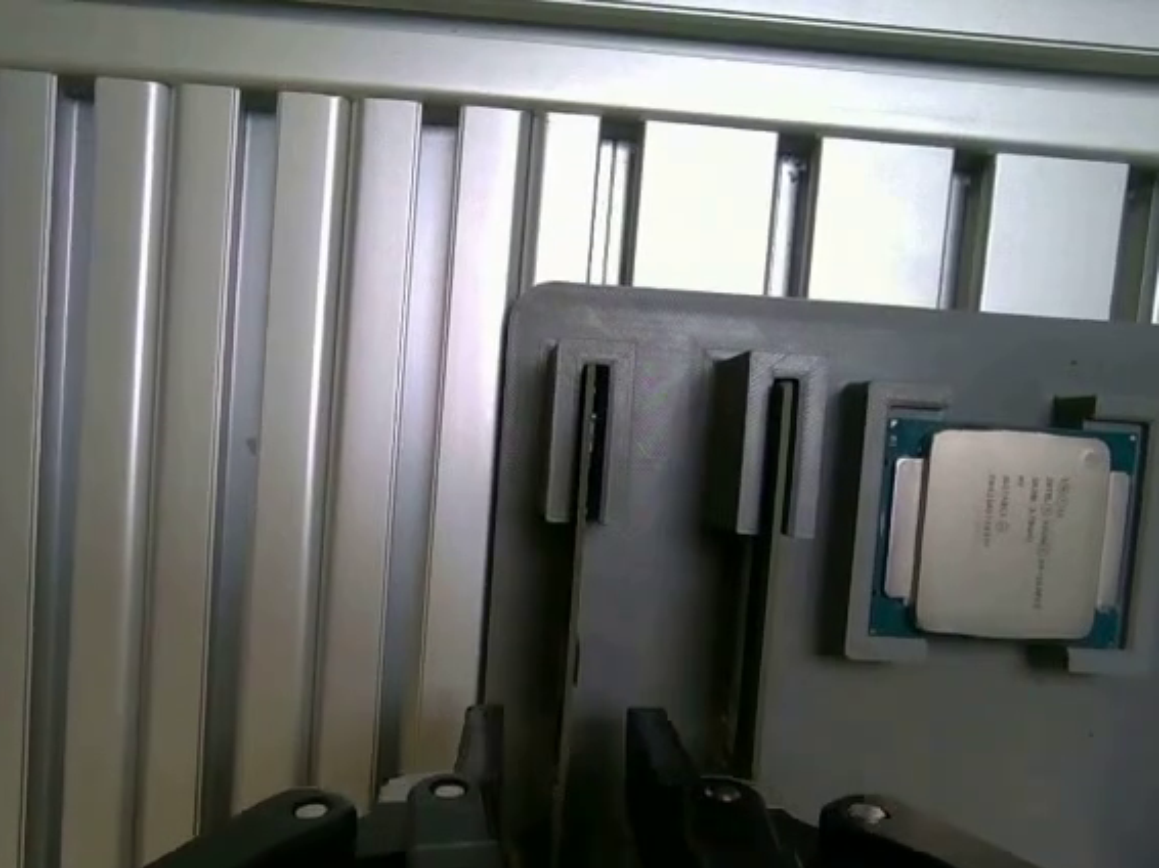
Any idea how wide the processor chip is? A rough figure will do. 4 centimetres
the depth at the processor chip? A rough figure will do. 16 centimetres
